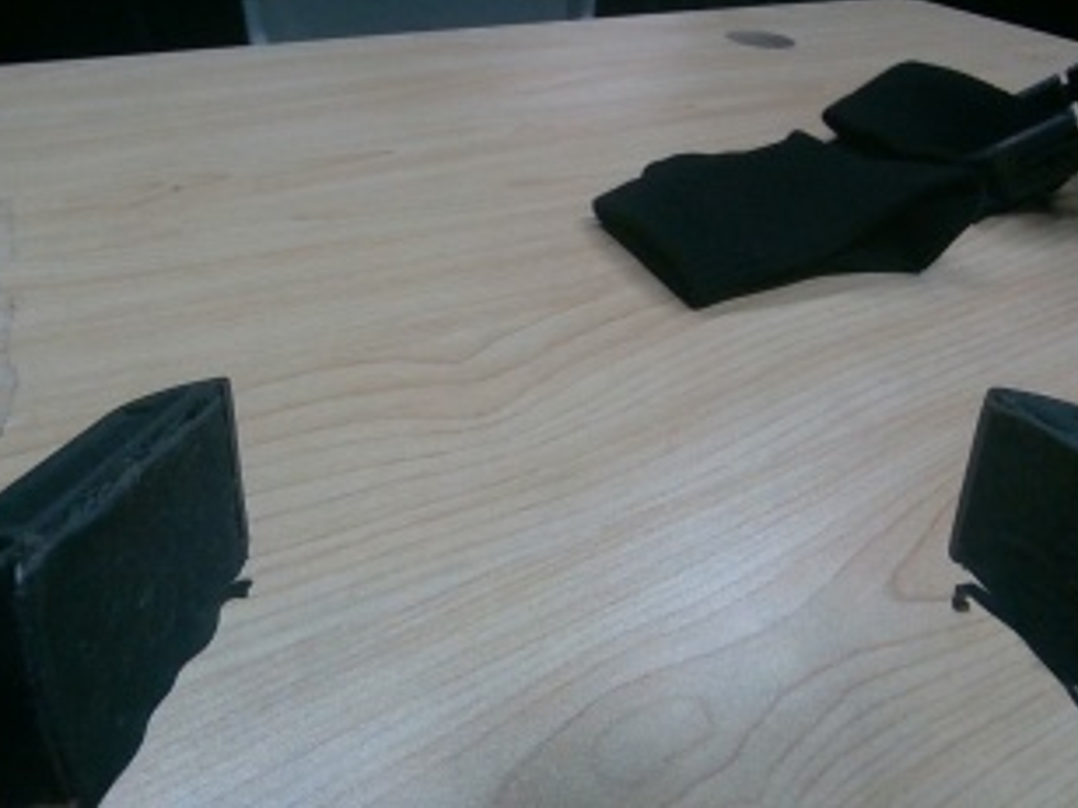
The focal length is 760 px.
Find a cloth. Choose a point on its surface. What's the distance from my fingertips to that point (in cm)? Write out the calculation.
Where the fingertips would meet: at (593, 439), depth ≈ 11.4 cm
Cloth: at (771, 215), depth ≈ 27.2 cm
Forward = object depth − fingertip depth = 27.2 − 11.4 = 15.8 cm
Right of the fingertips ≈ 7.8 cm
Down from the fingertips ≈ -7.0 cm
Distance = √(forward² + right² + down²) = √(15.8² + 7.8² + (-7.0)²) = 19.0 cm
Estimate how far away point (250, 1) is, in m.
1.497
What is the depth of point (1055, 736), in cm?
14.1
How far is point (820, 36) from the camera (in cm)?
56.4
